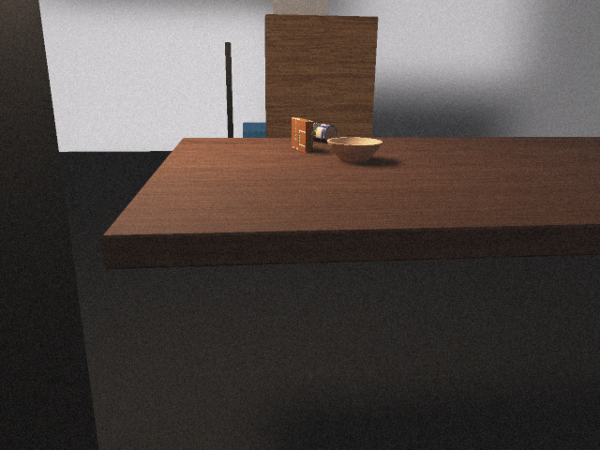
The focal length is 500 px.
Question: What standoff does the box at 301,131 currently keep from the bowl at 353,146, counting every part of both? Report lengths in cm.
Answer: ~4 cm

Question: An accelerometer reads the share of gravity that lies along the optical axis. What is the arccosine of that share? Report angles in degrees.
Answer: ~72 degrees

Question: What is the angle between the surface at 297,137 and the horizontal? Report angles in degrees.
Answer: ~90 degrees

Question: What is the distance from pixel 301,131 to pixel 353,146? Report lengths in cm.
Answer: ~13 cm

